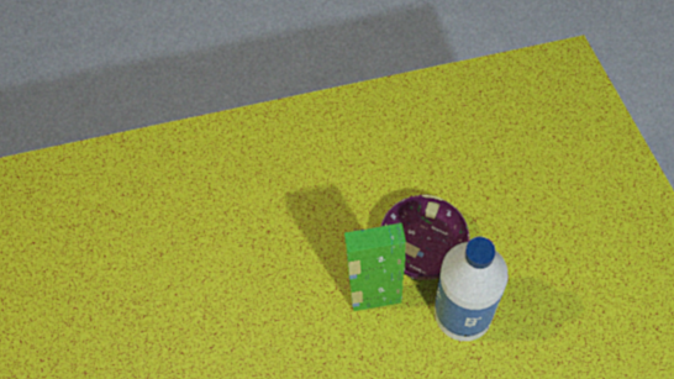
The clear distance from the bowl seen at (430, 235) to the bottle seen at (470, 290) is 0.3 inches.
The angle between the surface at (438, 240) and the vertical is 90°.
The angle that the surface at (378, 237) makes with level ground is 0°.
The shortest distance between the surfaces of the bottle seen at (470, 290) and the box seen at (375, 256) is 1.6 inches.
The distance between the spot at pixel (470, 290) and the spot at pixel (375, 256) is 4.1 inches.
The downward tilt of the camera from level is 60°.
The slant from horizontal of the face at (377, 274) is 90°.
